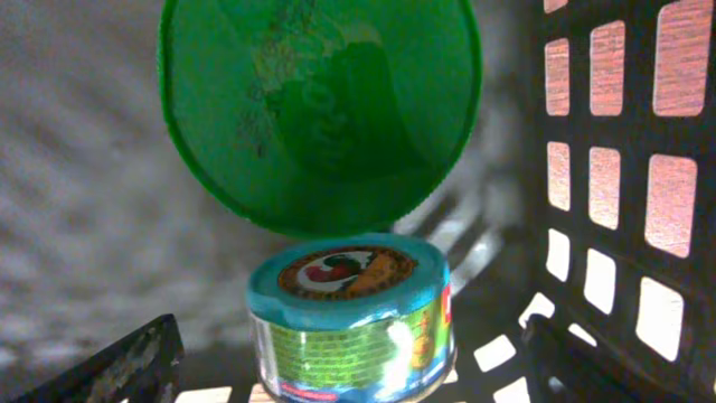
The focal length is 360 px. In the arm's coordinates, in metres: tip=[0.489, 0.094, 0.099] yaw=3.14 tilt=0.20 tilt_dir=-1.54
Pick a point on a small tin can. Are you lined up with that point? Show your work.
Small tin can: pixel (324, 325)
Where the gripper would land: (354, 333)
Error right in the image ≈ -0.007 m
Error up in the image ≈ 0.005 m
Image right, in the arm's axes = (cos(yaw), sin(yaw)) = (cos(3.14), sin(3.14)) = (-1.000, 0.002)
Image up, in the arm's axes = (-sin(yaw), cos(yaw)) = (-0.002, -1.000)
Move = error right * image right + error up * image up = -0.007 * (-1.000, 0.002) + 0.005 * (-0.002, -1.000) = (0.007, -0.005) m
Goal = tip + move = (0.489, 0.094) + (0.007, -0.005) = (0.496, 0.089) m
Distance to move = sqrt(0.007^2 + (-0.005)^2) = 0.009 m
Lined up (within 0.02 m)? 0.009 < 0.02, so yes
